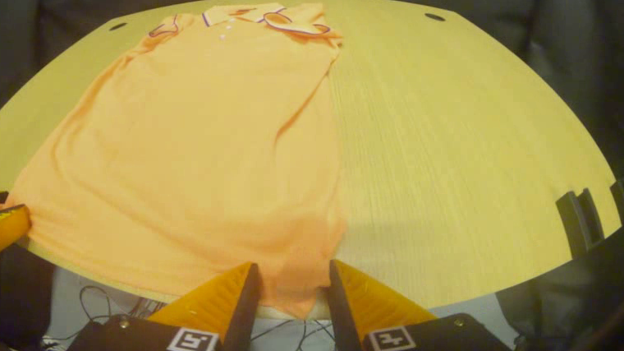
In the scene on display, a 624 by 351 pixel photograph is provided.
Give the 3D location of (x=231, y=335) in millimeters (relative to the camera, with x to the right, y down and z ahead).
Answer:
(-26, 65, 73)

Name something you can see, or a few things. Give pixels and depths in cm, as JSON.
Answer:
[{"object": "orange polo shirt", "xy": [207, 156], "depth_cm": 19.1}, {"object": "wooden table", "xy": [462, 156], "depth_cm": 20.5}]

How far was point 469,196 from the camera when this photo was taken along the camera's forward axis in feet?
0.592

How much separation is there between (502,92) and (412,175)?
9.66 inches

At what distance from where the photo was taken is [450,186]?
18.6 centimetres

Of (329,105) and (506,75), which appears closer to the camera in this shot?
(329,105)

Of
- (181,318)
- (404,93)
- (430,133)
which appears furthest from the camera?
(404,93)

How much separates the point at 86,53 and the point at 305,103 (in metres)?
0.534

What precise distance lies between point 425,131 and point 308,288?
0.179m

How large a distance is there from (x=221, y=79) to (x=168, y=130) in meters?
0.094

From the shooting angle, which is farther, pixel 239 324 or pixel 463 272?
pixel 463 272

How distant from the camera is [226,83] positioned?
0.823ft

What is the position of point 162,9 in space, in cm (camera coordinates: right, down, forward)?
(-41.5, -52.4, 50.3)

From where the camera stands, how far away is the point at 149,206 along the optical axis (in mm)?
160

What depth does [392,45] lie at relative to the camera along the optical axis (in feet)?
1.095

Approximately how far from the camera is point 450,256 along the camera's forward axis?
0.497 feet

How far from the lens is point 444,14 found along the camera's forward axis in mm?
504

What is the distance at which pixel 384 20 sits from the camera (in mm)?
417
